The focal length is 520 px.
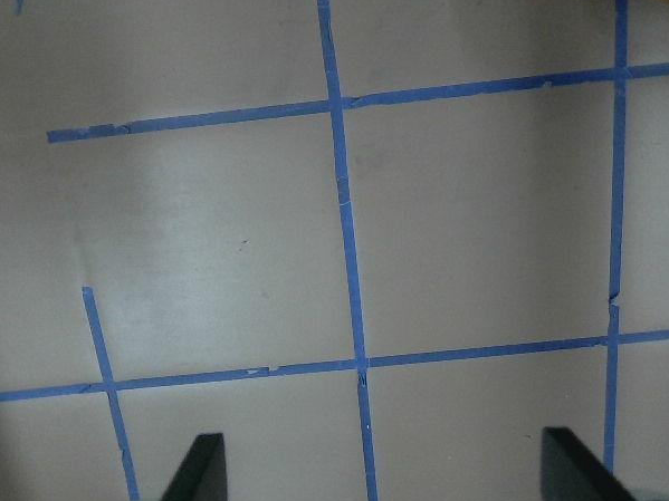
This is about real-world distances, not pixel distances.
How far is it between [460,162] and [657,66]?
176 millimetres

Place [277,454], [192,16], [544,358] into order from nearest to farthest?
[192,16], [544,358], [277,454]

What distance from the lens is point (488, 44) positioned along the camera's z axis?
0.421 m

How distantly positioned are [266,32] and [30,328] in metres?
0.348

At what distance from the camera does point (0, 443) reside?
0.525 meters

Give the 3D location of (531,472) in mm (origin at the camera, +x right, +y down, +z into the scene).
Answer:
(198, 225, 519)

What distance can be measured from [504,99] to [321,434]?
354 mm

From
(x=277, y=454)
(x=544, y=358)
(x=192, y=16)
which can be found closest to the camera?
(x=192, y=16)

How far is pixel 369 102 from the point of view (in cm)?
43.5

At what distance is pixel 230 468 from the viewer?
1.723 ft

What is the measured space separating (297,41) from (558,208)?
0.264m

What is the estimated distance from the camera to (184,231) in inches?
18.34

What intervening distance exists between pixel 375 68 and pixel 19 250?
35.6cm

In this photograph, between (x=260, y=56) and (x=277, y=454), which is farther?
(x=277, y=454)

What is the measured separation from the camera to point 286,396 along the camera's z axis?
504 millimetres

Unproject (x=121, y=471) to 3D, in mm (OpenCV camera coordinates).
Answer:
(-217, 226, 530)

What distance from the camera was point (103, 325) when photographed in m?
0.490

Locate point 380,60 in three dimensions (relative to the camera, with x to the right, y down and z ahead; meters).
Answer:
(0.038, -0.156, 0.427)

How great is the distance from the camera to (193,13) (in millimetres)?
422

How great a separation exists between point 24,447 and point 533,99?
1.927ft

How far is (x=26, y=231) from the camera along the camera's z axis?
0.470 meters

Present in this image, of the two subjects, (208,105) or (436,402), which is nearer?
(208,105)

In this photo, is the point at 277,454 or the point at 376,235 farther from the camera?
the point at 277,454
